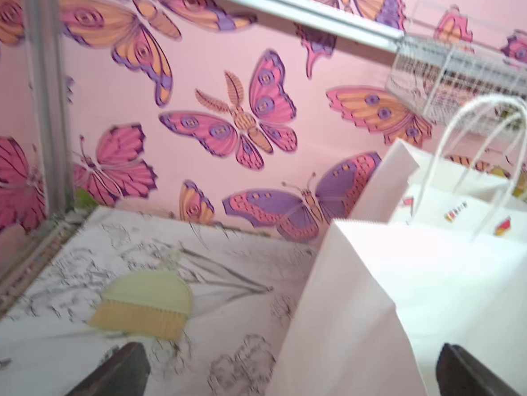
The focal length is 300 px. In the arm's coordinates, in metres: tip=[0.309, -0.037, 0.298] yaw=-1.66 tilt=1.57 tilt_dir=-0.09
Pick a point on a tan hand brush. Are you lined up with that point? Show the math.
Tan hand brush: at (146, 300)
Where the gripper would land if lowered vertically: below the picture
Error right in the picture: about -0.142 m
Error up in the picture: about 0.256 m
Picture right, in the arm's axes = (cos(yaw), sin(yaw)) = (cos(-1.66), sin(-1.66)) = (-0.089, -0.996)
Picture up, in the arm's axes = (-sin(yaw), cos(yaw)) = (0.996, -0.089)
Move = error right * picture right + error up * picture up = -0.142 * (-0.089, -0.996) + 0.256 * (0.996, -0.089) = (0.268, 0.119) m
Target = tip + move = (0.309, -0.037) + (0.268, 0.119) = (0.577, 0.082) m
Distance to move = sqrt(0.268^2 + 0.119^2) = 0.293 m
Lined up (within 0.02 m)? 0.293 >= 0.02, so no
